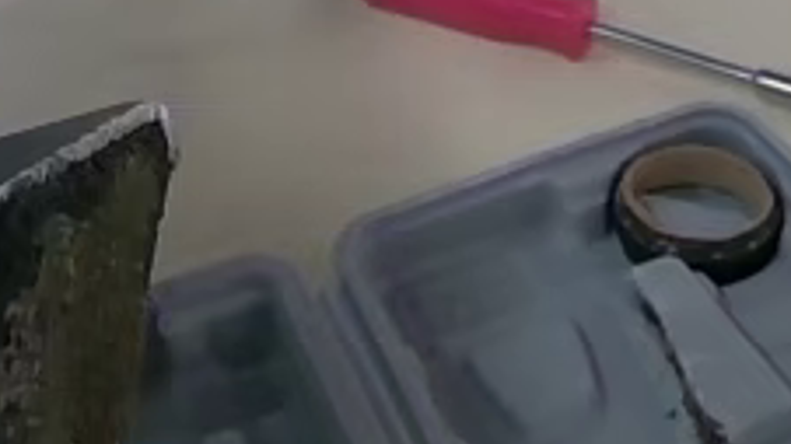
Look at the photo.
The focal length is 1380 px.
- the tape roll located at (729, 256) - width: 4.4 centimetres.
